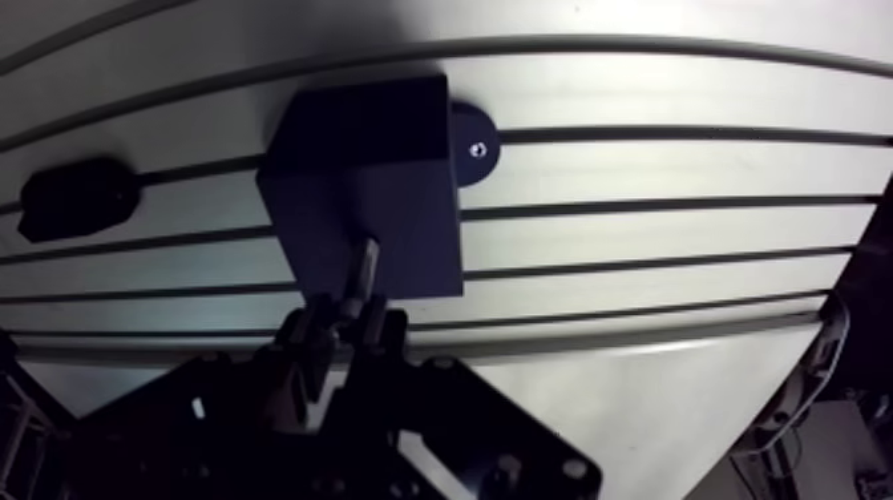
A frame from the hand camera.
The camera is 22.1 centimeters above the tabletop.
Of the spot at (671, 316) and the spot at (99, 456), the spot at (99, 456) is higher.
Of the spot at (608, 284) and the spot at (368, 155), the spot at (368, 155) is higher.
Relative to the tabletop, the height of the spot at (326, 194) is 7.0 centimeters.
